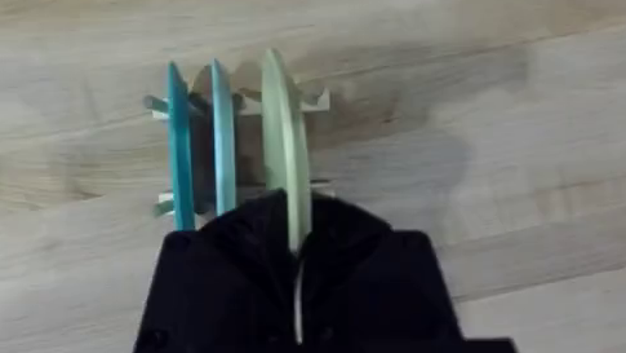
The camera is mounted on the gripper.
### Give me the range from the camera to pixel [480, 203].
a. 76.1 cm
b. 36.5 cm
b

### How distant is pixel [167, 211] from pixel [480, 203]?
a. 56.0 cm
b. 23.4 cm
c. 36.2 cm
b

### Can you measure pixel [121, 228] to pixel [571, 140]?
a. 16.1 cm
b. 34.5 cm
b

